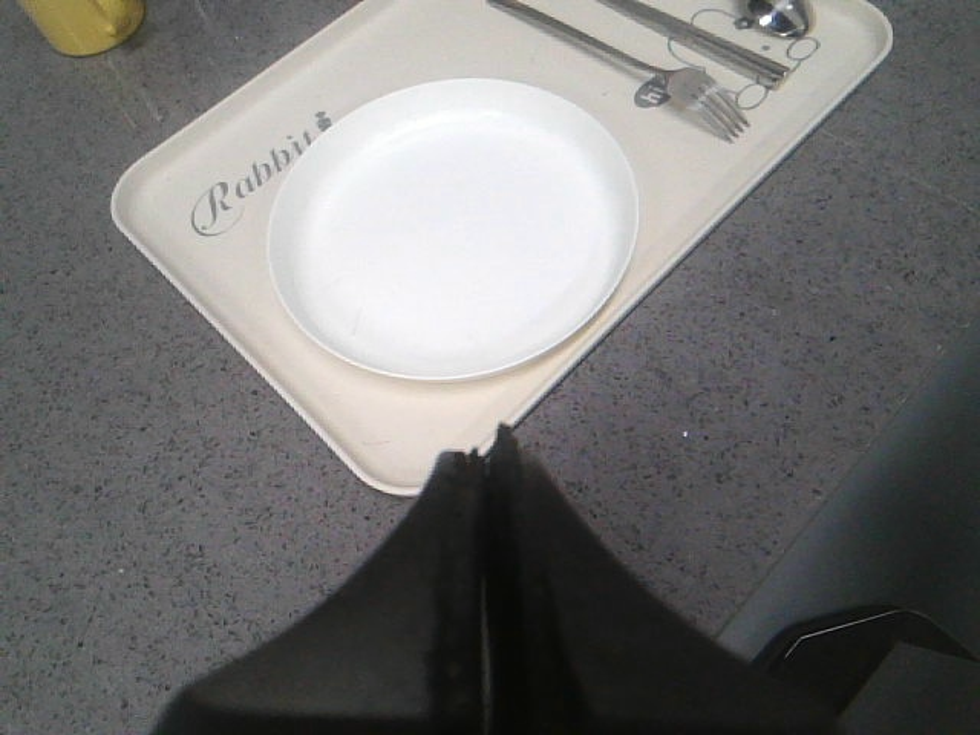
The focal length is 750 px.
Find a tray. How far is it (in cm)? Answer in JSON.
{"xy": [192, 202], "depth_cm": 41.9}
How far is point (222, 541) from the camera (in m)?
0.324
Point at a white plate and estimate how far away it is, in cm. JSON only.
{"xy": [454, 225], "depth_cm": 38.8}
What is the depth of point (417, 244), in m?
0.384
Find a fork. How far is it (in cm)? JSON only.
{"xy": [689, 88], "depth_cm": 41.9}
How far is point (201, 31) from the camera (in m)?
0.497
